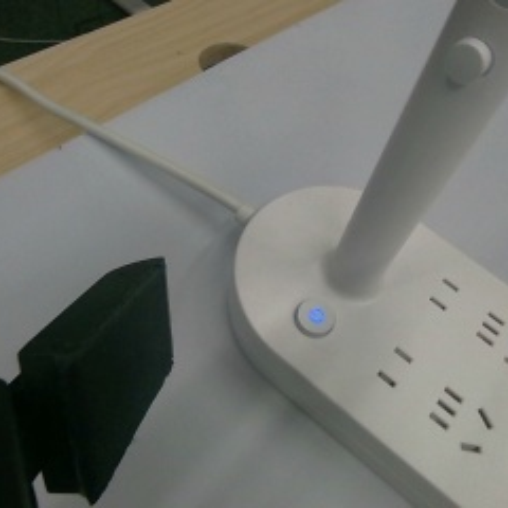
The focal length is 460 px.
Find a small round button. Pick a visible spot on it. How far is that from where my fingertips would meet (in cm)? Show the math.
Where the fingertips would meet: at (339, 284), depth ≈ 11.4 cm
Small round button: at (314, 314), depth ≈ 18.1 cm
Forward = object depth - fingertip depth = 18.1 - 11.4 = 6.7 cm
Right of the fingertips ≈ -0.4 cm
Down from the fingertips ≈ 1.6 cm
Distance = √(forward² + right² + down²) = √(6.7² + (-0.4)² + 1.6²) = 6.9 cm
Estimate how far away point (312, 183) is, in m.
0.263
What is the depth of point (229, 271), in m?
0.221
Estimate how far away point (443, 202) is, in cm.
27.5
